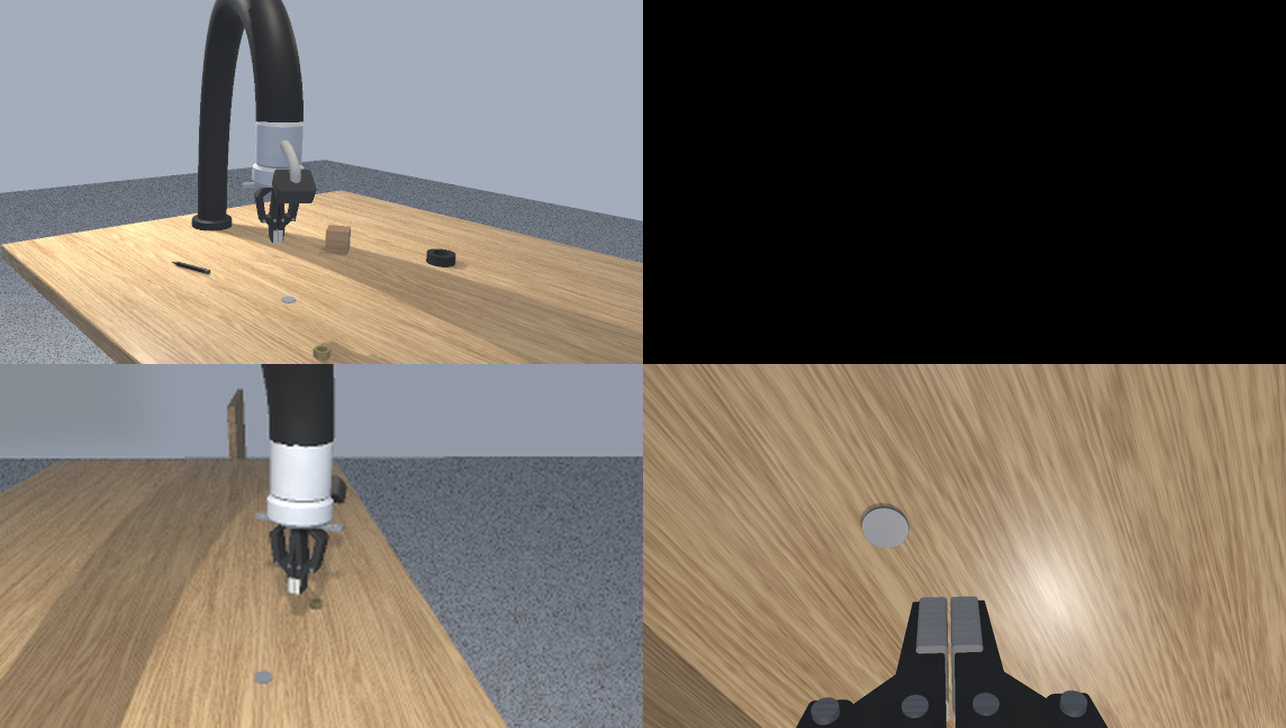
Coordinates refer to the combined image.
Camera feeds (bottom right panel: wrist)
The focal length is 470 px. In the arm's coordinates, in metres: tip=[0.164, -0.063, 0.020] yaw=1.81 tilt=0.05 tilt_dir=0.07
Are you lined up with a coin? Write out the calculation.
Coin: at (885, 527)
Spot straight below the gripper: (948, 458)
Offset right in the image ≈ -0.031 m
Offset up in the image ≈ -0.034 m
Image right, in the arm's axes = (cos(yaw), sin(yaw)) = (cos(1.81), sin(1.81)) = (-0.237, 0.972)
Image up, in the arm's axes = (-sin(yaw), cos(yaw)) = (-0.972, -0.237)
Move = offset right * image right + offset up * image up = -0.031 * (-0.237, 0.972) + (-0.034) * (-0.972, -0.237) = (0.040, -0.022) m
Target = tip + move = (0.164, -0.063) + (0.040, -0.022) = (0.204, -0.085) m
Length of the move = sqrt(0.040^2 + (-0.022)^2) = 0.046 m
Lined up (within 0.02 m)? 0.046 >= 0.02, so no
